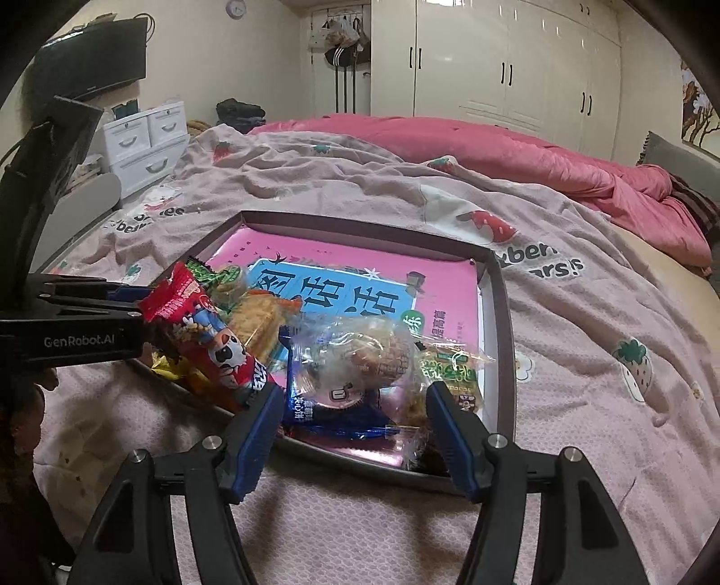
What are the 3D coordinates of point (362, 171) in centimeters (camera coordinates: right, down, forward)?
(1.2, -27.4, 47.9)

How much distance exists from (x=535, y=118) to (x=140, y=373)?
9.379ft

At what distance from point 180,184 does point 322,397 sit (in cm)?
61.9

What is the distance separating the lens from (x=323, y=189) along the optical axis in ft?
1.293

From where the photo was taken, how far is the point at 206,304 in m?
0.115

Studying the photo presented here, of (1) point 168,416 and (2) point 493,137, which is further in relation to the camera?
(2) point 493,137

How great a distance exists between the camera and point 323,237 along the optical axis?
305 mm

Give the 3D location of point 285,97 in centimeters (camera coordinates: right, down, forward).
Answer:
(-76.8, -233.1, 222.0)

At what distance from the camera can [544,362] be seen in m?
0.188

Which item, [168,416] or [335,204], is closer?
[168,416]

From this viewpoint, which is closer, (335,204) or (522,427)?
(522,427)

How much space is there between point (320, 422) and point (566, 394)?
0.184m

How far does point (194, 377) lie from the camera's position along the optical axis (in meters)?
0.140

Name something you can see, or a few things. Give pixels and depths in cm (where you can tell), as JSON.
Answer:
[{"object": "clear biscuit packet", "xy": [369, 360]}, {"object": "pink duvet", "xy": [495, 149], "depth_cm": 54.1}, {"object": "red packet", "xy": [203, 333], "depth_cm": 11.0}, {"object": "dark-rimmed tray", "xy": [360, 225], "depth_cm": 28.9}, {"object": "pink book", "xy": [446, 297], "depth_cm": 24.0}, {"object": "green-labelled packet", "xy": [450, 374], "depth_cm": 14.7}]

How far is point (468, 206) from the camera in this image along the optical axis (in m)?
0.328

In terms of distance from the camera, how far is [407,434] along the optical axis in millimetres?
135

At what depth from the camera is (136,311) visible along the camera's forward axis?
9.5 cm

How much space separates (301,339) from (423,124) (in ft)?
2.523
